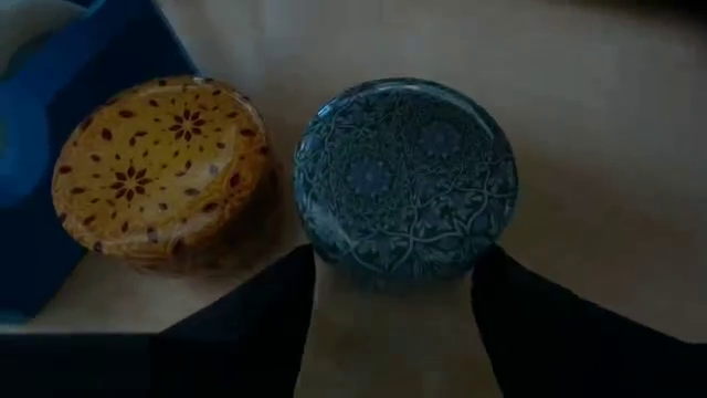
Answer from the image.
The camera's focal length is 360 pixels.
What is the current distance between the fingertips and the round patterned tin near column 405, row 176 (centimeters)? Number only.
2.7

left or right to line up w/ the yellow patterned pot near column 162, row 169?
left

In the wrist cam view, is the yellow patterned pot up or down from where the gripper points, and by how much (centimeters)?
up 2.8

